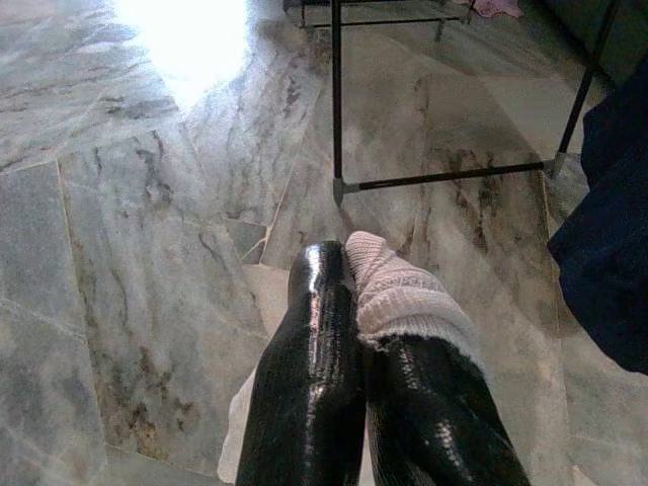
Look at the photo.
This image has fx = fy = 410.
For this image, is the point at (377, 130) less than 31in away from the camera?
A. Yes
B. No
B
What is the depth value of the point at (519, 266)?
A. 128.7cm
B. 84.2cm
B
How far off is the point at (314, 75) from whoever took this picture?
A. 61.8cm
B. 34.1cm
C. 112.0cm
C
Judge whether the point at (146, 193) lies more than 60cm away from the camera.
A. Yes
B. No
A
